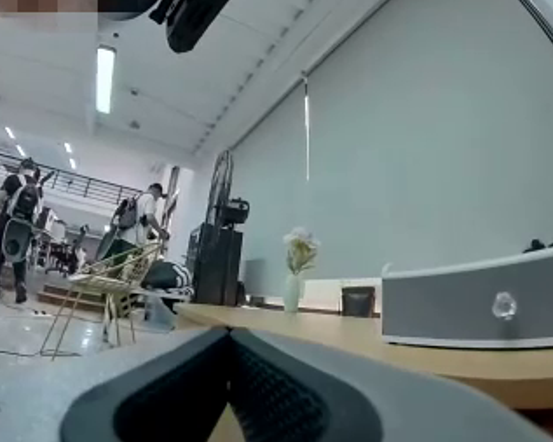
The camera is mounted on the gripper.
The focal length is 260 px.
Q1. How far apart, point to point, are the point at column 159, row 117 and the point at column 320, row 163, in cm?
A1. approx 260 cm

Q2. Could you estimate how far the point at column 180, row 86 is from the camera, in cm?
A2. About 278 cm from the camera.

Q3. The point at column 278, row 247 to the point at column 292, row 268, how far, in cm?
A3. Around 126 cm, point to point.

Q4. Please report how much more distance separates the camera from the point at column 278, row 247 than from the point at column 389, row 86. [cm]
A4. I'd say 69 cm.

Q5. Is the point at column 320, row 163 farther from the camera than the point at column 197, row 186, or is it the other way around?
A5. It would be the point at column 197, row 186.

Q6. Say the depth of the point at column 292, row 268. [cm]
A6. Estimated at 90 cm.

